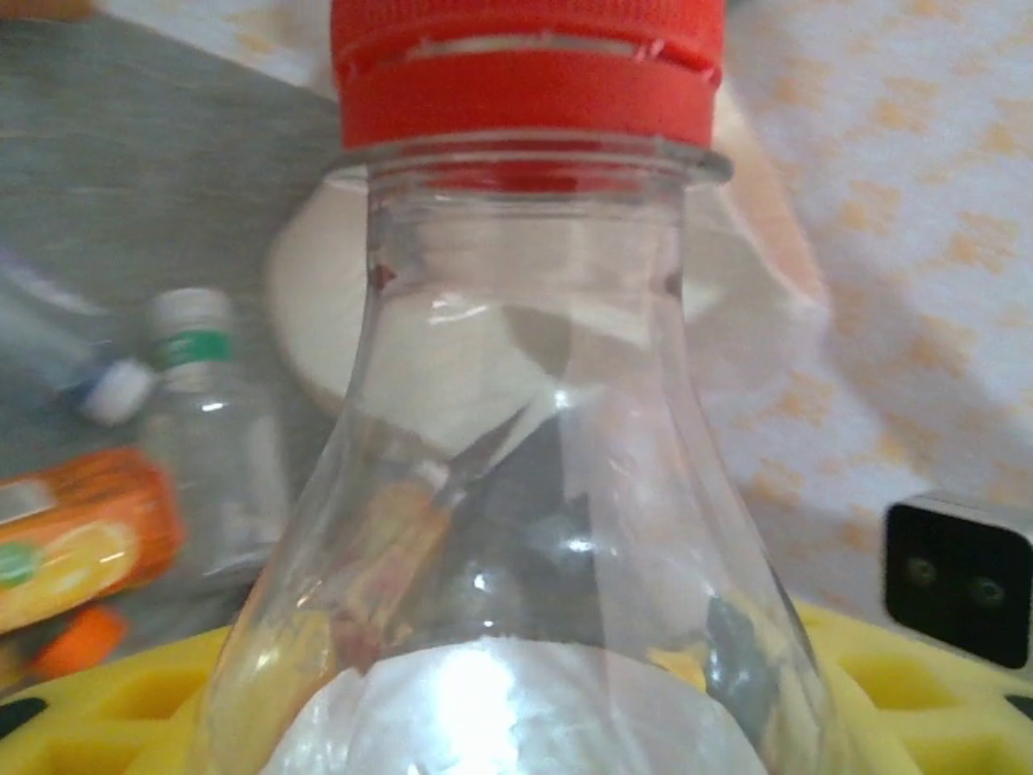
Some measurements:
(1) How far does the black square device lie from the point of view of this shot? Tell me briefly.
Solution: It's 18.5 centimetres away.
